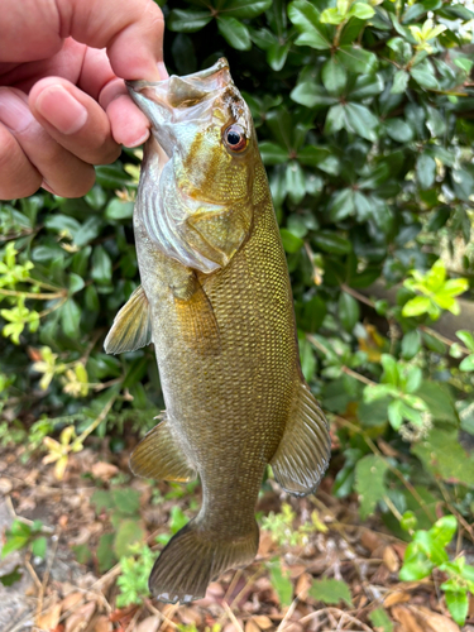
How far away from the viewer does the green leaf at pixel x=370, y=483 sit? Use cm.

33.7 centimeters.

